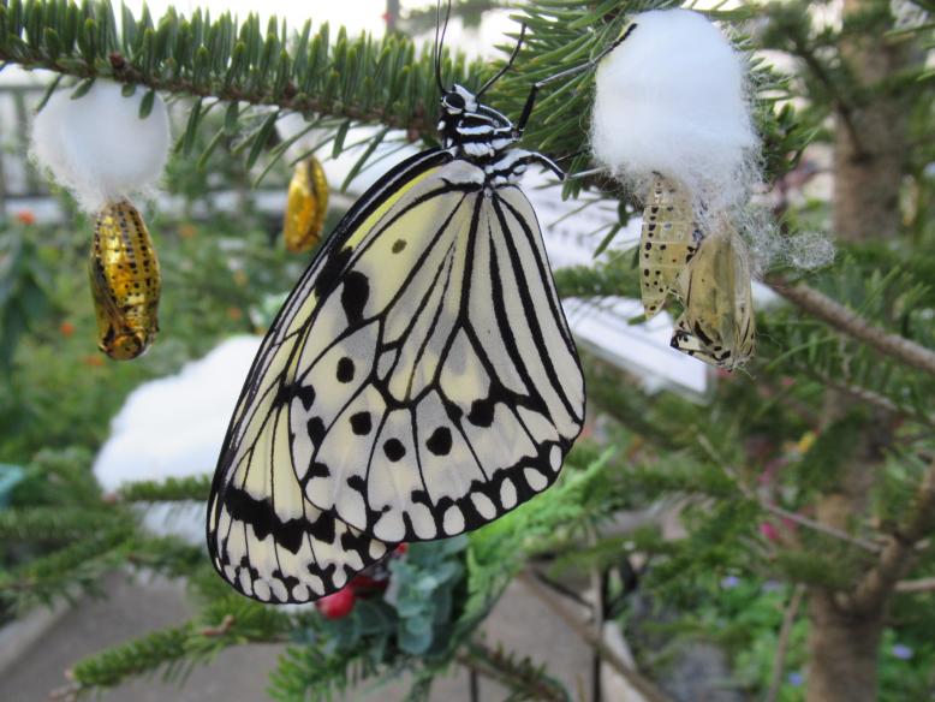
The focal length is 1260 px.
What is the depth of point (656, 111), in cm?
16.7
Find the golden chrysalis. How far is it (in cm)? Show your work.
Position in the image: (124, 281)
Edge pixels: (119, 202), (129, 358)
Size in pixels = sqrt((129 - 119)^2 + (358 - 202)^2) = 156 px
Actual size ≈ 2.7 cm
Depth = focal length * actual size / size in pixels = 1260 * 2.7 / 156 = 21.8 cm
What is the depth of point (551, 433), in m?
0.211
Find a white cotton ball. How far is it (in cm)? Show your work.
Position in the image: (676, 108)
Edge pixels: (637, 15), (719, 209)
Size in pixels = sqrt((719 - 637)^2 + (209 - 15)^2) = 211 px
Actual size ≈ 2.8 cm
Depth = focal length * actual size / size in pixels = 1260 * 2.8 / 211 = 16.7 cm
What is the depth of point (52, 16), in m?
0.194
